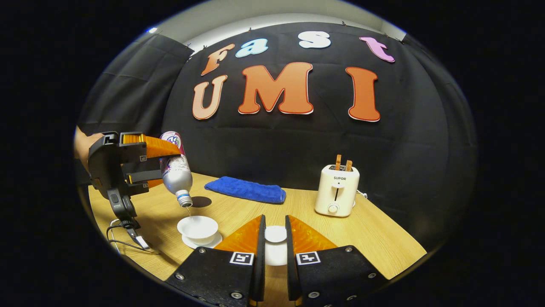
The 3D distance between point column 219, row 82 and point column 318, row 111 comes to 0.57 m.
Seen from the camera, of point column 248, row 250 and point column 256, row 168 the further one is point column 256, row 168.
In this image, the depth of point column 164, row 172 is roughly 0.20 m.
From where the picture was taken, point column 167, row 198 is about 0.37 m away.
